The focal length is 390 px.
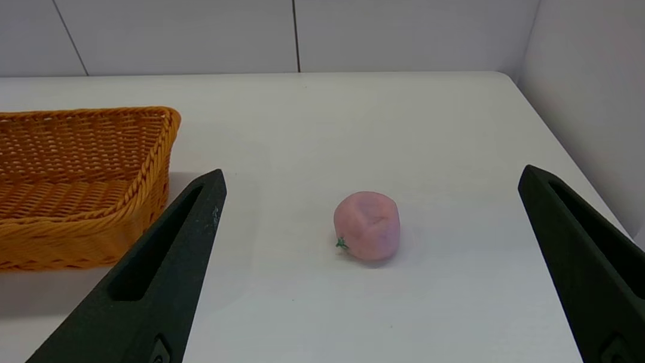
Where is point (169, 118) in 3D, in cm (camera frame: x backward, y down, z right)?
(-44.1, -7.3, -17.8)

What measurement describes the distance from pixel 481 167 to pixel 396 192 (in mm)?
131

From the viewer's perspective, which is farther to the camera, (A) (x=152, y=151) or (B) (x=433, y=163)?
(B) (x=433, y=163)

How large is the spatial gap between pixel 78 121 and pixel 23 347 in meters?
0.270

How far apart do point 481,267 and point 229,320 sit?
0.253 metres

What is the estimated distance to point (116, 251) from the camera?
357 mm

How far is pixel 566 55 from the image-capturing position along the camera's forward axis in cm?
59.5

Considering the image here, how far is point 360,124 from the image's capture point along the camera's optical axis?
0.595 metres

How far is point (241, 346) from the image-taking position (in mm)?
318

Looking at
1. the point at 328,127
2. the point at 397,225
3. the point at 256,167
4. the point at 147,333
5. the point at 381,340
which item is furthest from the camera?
the point at 328,127

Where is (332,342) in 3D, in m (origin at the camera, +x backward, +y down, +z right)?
(-0.323, 0.138, 0.008)

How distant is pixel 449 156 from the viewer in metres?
0.533

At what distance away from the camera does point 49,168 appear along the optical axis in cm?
47.8

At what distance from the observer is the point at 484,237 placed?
42.0 centimetres

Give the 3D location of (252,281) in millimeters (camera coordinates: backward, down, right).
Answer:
(-372, 98, -69)

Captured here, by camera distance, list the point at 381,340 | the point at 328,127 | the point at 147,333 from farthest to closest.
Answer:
the point at 328,127 > the point at 381,340 > the point at 147,333

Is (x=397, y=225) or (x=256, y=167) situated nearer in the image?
(x=397, y=225)

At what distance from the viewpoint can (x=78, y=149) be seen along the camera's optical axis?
471 mm

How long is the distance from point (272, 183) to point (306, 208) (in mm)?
62

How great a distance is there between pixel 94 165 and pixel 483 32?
66.1 centimetres

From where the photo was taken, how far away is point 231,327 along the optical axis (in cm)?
33.2

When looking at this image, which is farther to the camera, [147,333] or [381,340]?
[381,340]

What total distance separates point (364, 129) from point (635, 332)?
52.2 cm
